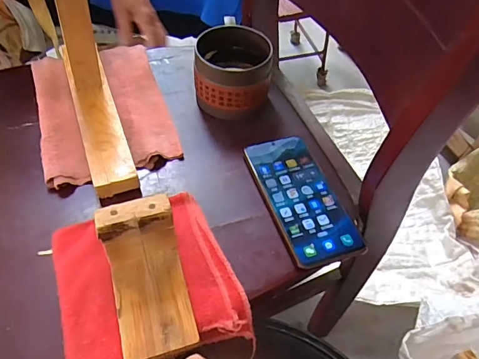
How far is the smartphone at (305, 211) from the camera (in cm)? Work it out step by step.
Opposite edges: (273, 140), (333, 262)
Actual span parallel to the image plane ≈ 14.8 cm
Span in pixels = √((333 − 273)² + (262 − 140)²) = 136 px
Focal length ≈ 410 px
Depth = focal length × actual span / span in pixels = 410 × 14.8 / 136 = 44.6 cm
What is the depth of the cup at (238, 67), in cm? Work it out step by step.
Opposite edges: (233, 25), (233, 119)
Actual span parallel to the image plane ≈ 11.9 cm
Span in pixels = 119 − 25 = 94 px
Depth = focal length × actual span / span in pixels = 410 × 11.9 / 94 = 51.9 cm
